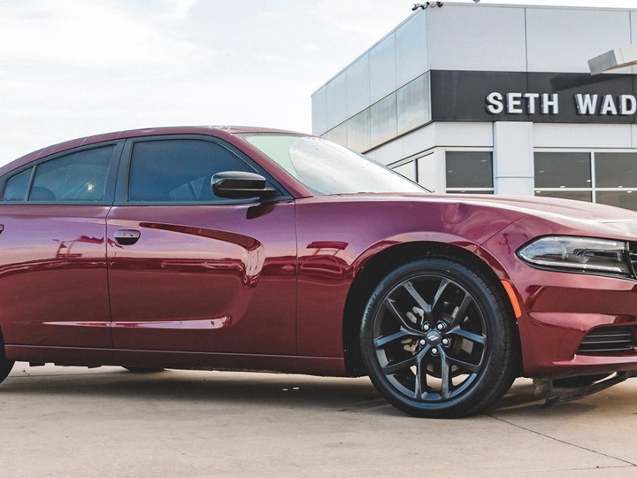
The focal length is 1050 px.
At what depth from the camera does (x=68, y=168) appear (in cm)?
626

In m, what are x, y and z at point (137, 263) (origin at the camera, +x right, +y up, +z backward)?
(-0.98, -0.13, -5.62)

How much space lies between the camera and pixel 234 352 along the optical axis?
5343 mm

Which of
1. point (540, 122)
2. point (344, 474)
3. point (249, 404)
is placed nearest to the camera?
point (344, 474)

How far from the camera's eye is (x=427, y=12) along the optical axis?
79.4ft

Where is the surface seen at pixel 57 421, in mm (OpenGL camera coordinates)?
(-1256, -881, -5030)

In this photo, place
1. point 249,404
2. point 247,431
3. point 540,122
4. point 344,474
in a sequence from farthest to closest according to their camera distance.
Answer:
1. point 540,122
2. point 249,404
3. point 247,431
4. point 344,474

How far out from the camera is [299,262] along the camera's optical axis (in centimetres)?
514

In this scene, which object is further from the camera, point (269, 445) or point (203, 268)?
point (203, 268)

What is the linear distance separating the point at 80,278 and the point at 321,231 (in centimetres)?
155

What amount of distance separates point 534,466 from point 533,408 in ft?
4.83

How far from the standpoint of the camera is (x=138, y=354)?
5.69 m

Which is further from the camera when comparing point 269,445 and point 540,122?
point 540,122

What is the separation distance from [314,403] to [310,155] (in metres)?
1.38

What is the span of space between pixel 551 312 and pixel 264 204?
1548 mm

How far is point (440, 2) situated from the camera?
24.2 metres

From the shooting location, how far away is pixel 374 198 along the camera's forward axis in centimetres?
514

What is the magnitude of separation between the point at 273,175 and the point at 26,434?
1794 millimetres

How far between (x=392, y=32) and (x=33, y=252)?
72.1ft

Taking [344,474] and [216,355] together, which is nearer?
[344,474]

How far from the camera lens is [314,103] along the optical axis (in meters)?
36.4

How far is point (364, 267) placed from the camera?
199 inches

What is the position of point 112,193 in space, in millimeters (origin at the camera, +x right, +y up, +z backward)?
(-1176, 260, -5940)
